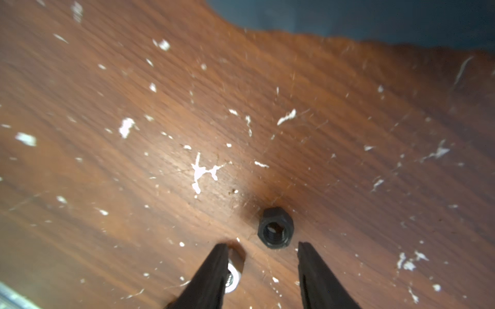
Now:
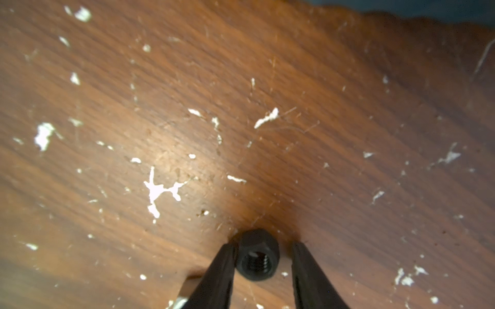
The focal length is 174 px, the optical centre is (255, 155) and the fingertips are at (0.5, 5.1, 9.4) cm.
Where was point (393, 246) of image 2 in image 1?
[394, 230]
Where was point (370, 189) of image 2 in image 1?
[371, 178]
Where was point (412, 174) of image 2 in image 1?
[407, 166]
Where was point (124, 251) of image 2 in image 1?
[170, 221]
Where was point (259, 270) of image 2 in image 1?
[277, 240]
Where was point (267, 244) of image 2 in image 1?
[284, 217]
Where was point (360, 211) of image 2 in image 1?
[362, 197]
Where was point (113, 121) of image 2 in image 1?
[174, 118]
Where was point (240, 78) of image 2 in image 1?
[268, 87]
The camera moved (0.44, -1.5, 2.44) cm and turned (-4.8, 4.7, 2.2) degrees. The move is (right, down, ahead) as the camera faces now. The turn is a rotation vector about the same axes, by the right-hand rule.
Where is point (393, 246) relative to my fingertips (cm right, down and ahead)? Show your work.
Same point in image 1: (394, 230)
Lens distortion: small
Without the rotation = (394, 230) rotated by (4.8, -4.7, -2.2) degrees = (371, 205)
Shift in y = 205 - 246 = -41 px
Pixels from centre = 205 - 155 = 50 px
Depth = (focal length · move down - pixels from centre · move ahead) / shift = (174 · (-1.5) - 50 · 2.44) / (-41) = (-261 - 122) / (-41) = -383 / (-41) = 9.3 cm
Right of the camera ≈ 7.4 cm
Down from the camera ≈ 4.6 cm
Offset = (right, down, depth) - fingertips = (7.4, 4.6, 9.3) - (0.5, 5.1, 9.4) = (6.9, -0.5, -0.1) cm
Between the fingers? no
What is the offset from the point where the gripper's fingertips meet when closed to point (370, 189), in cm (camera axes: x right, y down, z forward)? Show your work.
Same point in image 1: (371, 178)
Lens distortion: small
Without the rotation = (371, 178) rotated by (4.8, -4.7, -2.2) degrees = (351, 159)
Shift in y = 159 - 189 = -30 px
Pixels from centre = 159 - 155 = 4 px
Depth = (focal length · move down - pixels from centre · move ahead) / shift = (174 · (-1.5) - 4 · 2.44) / (-30) = (-261 - 9.76) / (-30) = -270.76 / (-30) = 9.0 cm
Right of the camera = (x - centre x) · depth / focal length = (370 - 255) · 9.0 / 174 = 5.9 cm
Down from the camera = (y - centre y) · depth / focal length = (189 - 155) · 9.0 / 174 = 1.8 cm
Offset = (right, down, depth) - fingertips = (5.9, 1.8, 9.0) - (0.5, 5.1, 9.4) = (5.4, -3.3, -0.4) cm
Between the fingers? no
